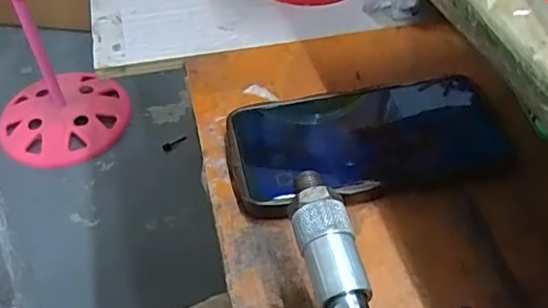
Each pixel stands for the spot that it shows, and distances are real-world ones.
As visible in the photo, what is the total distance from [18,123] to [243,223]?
1162 millimetres

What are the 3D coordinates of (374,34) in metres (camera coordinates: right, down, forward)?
(0.075, -0.089, 0.414)

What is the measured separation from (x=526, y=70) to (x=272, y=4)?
27.6cm

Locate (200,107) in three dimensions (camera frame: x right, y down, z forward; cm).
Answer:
(-4.9, -3.1, 36.7)

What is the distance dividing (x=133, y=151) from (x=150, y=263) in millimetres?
279

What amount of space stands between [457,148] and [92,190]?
3.373 ft

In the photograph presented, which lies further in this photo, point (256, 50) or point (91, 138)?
point (91, 138)

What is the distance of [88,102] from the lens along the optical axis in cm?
132.8

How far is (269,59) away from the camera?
1.311ft

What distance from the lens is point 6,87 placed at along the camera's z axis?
146.9cm

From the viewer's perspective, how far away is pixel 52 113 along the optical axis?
1316 millimetres

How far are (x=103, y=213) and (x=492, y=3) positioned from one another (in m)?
1.076

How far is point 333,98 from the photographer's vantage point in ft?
1.165

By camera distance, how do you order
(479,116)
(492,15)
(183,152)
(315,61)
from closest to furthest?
(492,15) → (479,116) → (315,61) → (183,152)

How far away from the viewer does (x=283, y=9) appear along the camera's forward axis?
439 mm

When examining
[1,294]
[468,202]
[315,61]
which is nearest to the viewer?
[468,202]

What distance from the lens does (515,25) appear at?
0.208m

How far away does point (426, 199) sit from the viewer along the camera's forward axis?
12.52 inches

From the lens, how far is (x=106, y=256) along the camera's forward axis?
1.131 meters

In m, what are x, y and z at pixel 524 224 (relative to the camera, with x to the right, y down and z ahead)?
(0.139, 0.039, 0.307)

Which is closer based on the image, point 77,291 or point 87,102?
point 77,291

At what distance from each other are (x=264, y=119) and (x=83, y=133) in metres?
1.037
